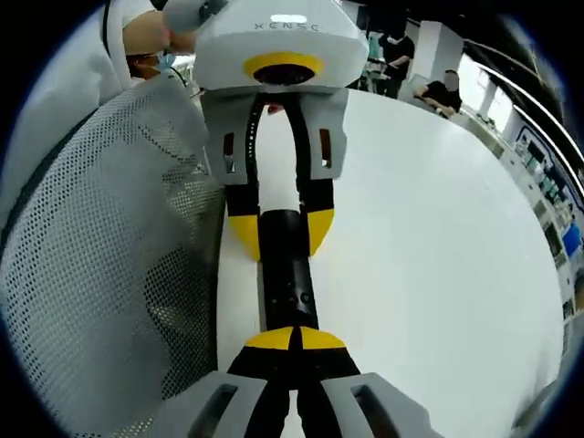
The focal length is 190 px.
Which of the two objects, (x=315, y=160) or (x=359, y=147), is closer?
(x=315, y=160)

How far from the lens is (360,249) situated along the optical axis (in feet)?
0.60

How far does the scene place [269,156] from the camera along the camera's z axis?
0.851 feet

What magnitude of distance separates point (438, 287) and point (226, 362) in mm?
220

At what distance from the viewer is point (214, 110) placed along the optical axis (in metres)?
0.10

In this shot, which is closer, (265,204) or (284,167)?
(265,204)

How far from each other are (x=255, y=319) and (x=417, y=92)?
2272 millimetres

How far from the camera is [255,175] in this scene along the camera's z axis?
0.449 feet

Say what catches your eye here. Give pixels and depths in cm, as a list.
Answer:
- remote [287,287]: 14.9 cm

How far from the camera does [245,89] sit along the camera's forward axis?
91mm

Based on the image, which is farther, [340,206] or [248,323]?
[340,206]

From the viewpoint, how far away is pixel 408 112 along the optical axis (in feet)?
1.60

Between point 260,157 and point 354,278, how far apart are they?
203 millimetres

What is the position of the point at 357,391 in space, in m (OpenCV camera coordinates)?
(0.023, 0.056, 0.048)

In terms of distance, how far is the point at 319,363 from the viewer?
2.65 inches

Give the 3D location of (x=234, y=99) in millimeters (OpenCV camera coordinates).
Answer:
(-38, -86, 98)

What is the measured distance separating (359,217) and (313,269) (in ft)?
0.27

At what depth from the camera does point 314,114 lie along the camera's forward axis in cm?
11.2
